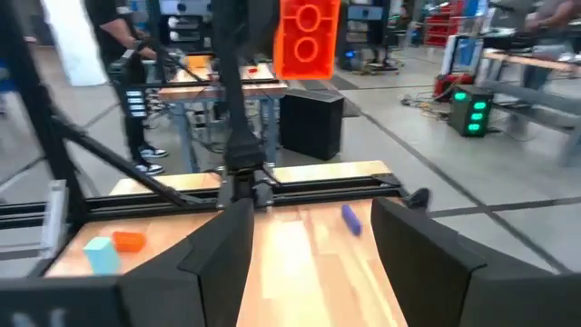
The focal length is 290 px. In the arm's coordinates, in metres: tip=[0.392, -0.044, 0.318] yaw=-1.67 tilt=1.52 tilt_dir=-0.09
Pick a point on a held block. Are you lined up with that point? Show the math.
Held block: pixel (309, 37)
Spot straight below the gripper: below the image
Error right in the image: about 0.002 m
Error up in the image: about 0.092 m
Image right, in the arm's axes = (cos(yaw), sin(yaw)) = (cos(-1.67), sin(-1.67)) = (-0.099, -0.995)
Image up, in the arm's axes = (-sin(yaw), cos(yaw)) = (0.995, -0.099)
Move = error right * image right + error up * image up = 0.002 * (-0.099, -0.995) + 0.092 * (0.995, -0.099) = (0.091, -0.011) m
Goal = tip + move = (0.392, -0.044) + (0.091, -0.011) = (0.483, -0.055) m
Distance to move = sqrt(0.091^2 + (-0.011)^2) = 0.092 m
Lined up (within 0.02 m)? 0.092 >= 0.02, so no
